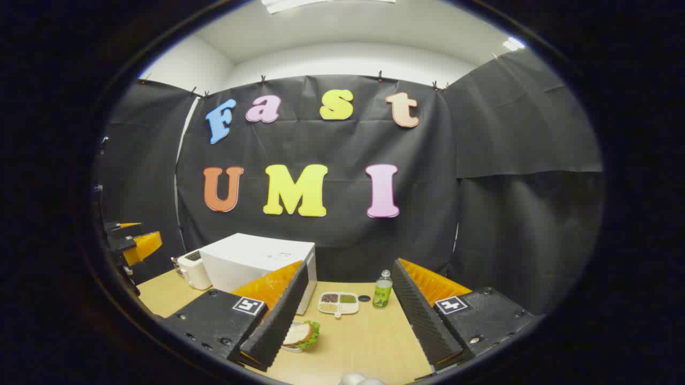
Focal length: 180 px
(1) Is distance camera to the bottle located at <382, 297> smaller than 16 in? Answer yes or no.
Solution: No.
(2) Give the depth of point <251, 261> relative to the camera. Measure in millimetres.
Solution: Roughly 476 mm from the viewpoint.
